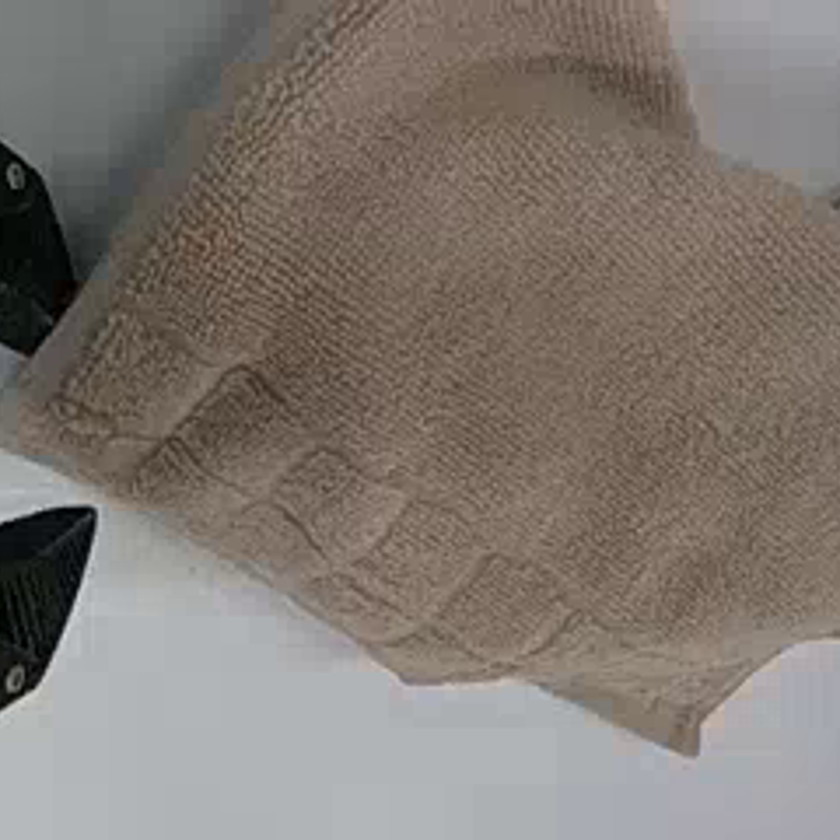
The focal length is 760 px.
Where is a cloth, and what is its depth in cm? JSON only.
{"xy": [131, 404], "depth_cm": 18.0}
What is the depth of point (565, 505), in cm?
21.1
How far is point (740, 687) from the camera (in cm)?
34.2
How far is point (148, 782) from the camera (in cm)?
28.2
